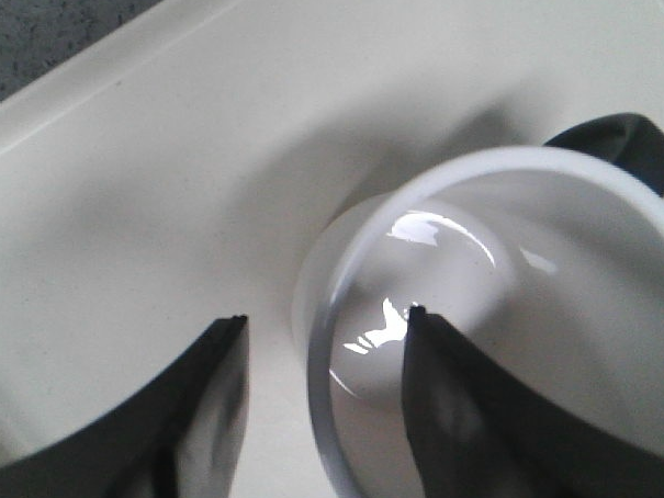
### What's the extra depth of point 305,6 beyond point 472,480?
106 mm more distance.

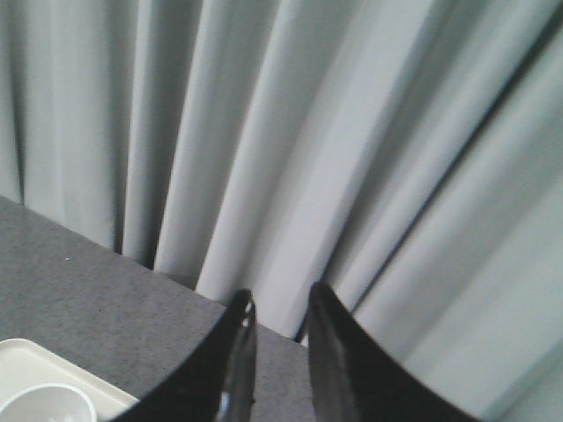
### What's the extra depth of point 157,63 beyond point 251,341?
472 mm more distance.

